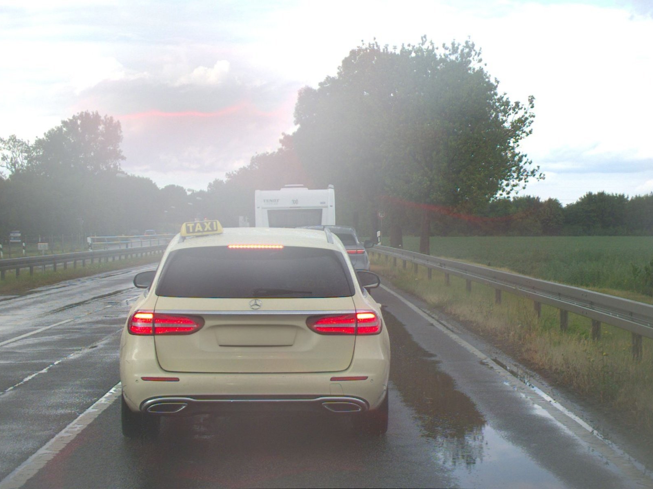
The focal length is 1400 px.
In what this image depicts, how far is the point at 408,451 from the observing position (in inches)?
357

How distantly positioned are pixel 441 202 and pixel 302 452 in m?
62.1

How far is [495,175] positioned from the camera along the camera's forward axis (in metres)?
64.7

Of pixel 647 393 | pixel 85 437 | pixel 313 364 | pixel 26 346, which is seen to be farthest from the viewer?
pixel 26 346

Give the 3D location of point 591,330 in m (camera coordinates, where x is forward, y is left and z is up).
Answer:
(17.71, -3.36, -1.08)

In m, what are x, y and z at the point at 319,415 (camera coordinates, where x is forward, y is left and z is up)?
(8.69, 0.05, -1.06)

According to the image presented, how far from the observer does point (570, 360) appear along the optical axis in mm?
14396

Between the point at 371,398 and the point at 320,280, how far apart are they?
2.61 ft

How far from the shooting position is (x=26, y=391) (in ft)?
41.8

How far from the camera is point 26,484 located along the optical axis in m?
8.17

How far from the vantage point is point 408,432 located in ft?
32.8

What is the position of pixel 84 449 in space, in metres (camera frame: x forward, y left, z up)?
(9.34, 1.61, -1.36)

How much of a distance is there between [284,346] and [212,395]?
539 millimetres

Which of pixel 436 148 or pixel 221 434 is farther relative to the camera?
pixel 436 148

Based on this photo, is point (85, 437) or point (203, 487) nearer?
point (203, 487)

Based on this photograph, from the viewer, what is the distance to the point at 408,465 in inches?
344

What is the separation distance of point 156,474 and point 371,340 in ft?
5.09

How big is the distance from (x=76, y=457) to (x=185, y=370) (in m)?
0.96

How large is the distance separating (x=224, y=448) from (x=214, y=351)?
603mm

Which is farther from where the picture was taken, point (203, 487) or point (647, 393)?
point (647, 393)

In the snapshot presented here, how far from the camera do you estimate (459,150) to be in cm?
7294

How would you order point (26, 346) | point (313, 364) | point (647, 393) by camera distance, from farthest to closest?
point (26, 346)
point (647, 393)
point (313, 364)

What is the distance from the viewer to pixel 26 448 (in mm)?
9421
